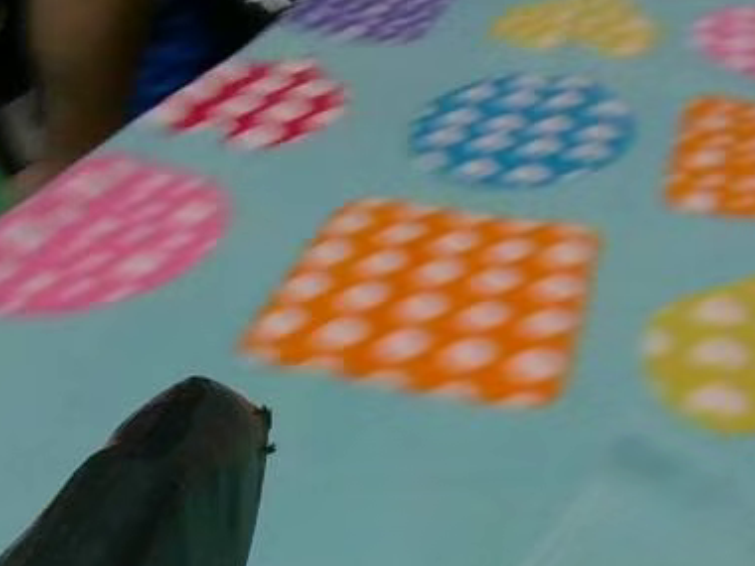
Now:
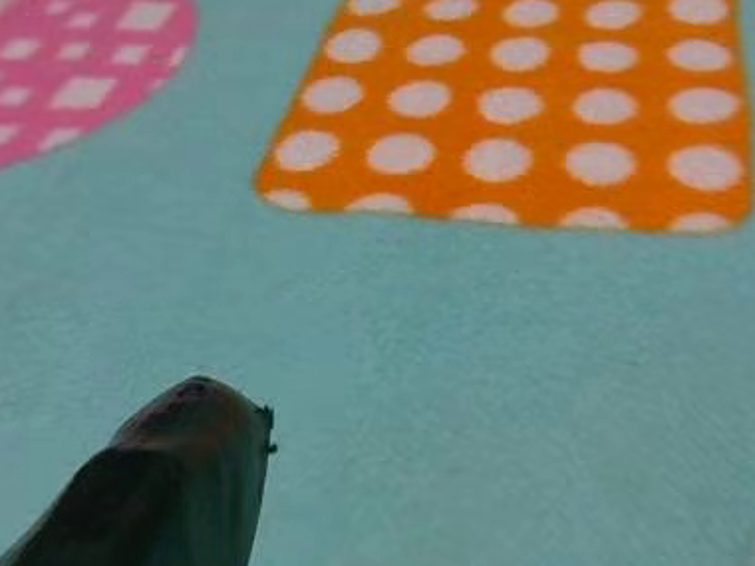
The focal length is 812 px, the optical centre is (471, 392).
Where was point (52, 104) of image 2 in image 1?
[119, 269]
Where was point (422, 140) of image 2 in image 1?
[360, 323]
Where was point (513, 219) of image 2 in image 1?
[406, 383]
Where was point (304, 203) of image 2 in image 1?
[274, 358]
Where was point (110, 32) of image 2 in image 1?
[168, 222]
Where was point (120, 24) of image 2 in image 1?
[176, 217]
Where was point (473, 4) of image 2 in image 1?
[419, 232]
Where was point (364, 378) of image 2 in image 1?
[283, 475]
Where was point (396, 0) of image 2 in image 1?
[368, 223]
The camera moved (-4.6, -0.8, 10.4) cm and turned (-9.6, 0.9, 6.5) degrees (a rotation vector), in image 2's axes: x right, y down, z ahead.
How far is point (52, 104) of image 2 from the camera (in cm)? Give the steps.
In image 1: (119, 269)
Lens distortion: small
With the camera's turn undone = (119, 269) rotated by (9.6, -0.9, -6.5) degrees = (70, 168)
Parallax in y = 168 - 104 = 64 px
Pixels from centre = 168 - 392 = -224 px
Depth = (focal length * move down - pixels from centre * move ahead) / parallax = (812 * (-0.8) - (-224) * 10.4) / 64 = (-649.6 - (-2329.6)) / 64 = 1680 / 64 = 26.2 cm
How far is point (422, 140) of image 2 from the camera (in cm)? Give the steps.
In image 1: (360, 323)
Lens distortion: small
With the camera's turn undone = (360, 323) rotated by (9.6, -0.9, -6.5) degrees = (329, 197)
Parallax in x = 329 - 422 = -93 px
Pixels from centre = 329 - 471 = -142 px
Depth = (focal length * move right - pixels from centre * move ahead) / parallax = (812 * (-4.6) - (-142) * 10.4) / (-93) = (-3735.2 - (-1476.8)) / (-93) = -2258.4 / (-93) = 24.3 cm
